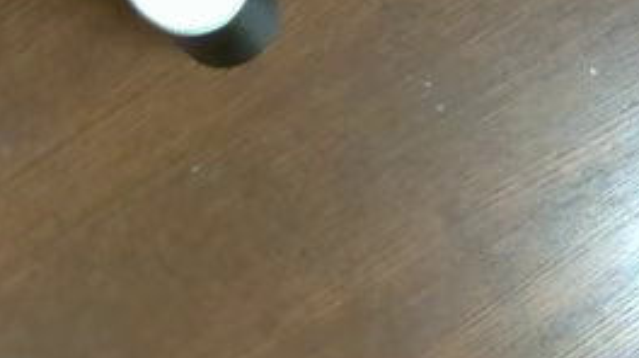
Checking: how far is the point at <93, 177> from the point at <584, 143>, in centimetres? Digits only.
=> 18.8
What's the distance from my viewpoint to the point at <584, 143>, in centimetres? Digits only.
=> 30.9
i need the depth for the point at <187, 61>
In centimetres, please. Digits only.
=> 29.0
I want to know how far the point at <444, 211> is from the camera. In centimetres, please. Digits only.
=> 30.8
